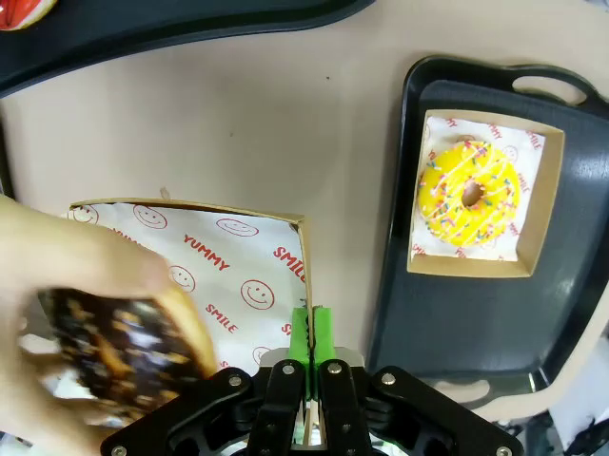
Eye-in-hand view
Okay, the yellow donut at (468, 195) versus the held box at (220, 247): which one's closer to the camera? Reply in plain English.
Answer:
The nearer one is the held box.
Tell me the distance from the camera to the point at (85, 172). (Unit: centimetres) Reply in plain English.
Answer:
Depth: 33.2 cm.
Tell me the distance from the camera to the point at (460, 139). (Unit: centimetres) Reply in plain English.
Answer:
The depth is 26.1 cm.
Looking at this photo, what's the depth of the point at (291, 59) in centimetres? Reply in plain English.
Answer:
Around 26.6 cm.
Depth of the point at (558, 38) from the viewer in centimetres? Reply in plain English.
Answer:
It's roughly 22.0 cm from the lens.
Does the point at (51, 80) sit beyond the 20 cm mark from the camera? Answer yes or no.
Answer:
yes
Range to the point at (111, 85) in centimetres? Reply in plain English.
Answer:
Looks like 28.6 cm.
